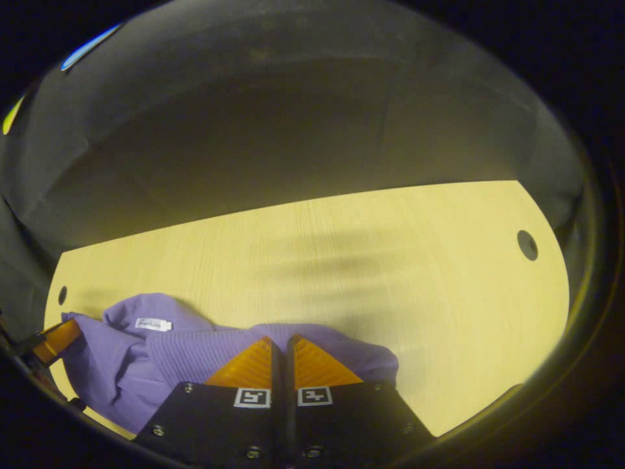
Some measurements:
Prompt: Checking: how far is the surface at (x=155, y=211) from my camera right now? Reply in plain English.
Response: The camera is separated from the surface at (x=155, y=211) by 24.8 cm.

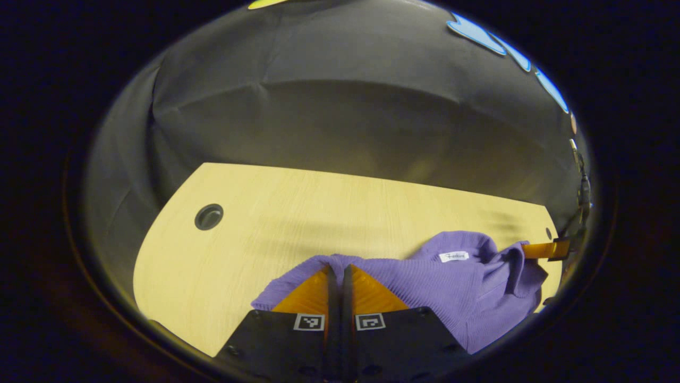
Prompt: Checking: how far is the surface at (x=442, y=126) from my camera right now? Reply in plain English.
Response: The camera is separated from the surface at (x=442, y=126) by 20.7 cm.

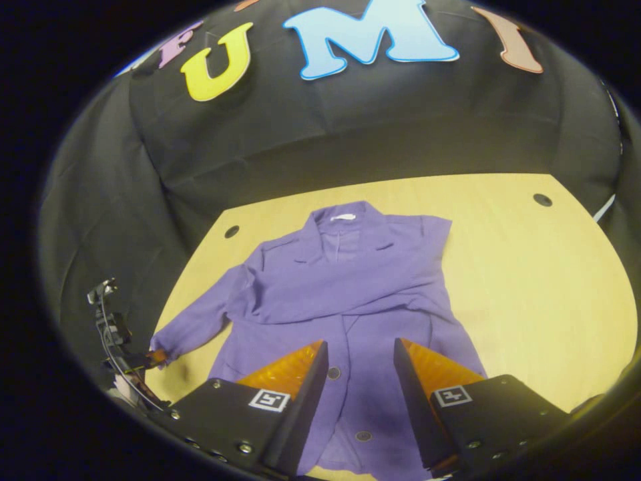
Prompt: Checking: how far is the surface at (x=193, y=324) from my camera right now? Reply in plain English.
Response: The camera is separated from the surface at (x=193, y=324) by 37.8 cm.

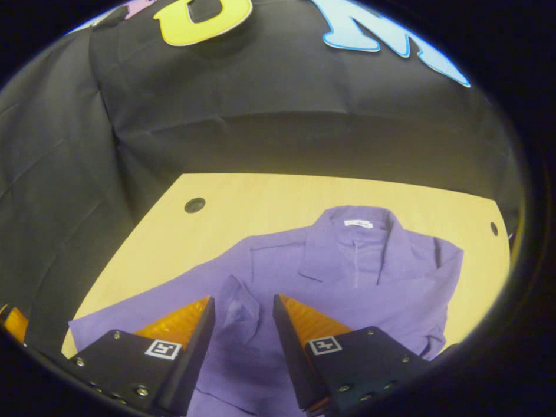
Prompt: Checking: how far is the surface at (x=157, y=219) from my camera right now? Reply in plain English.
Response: The camera is separated from the surface at (x=157, y=219) by 40.6 cm.

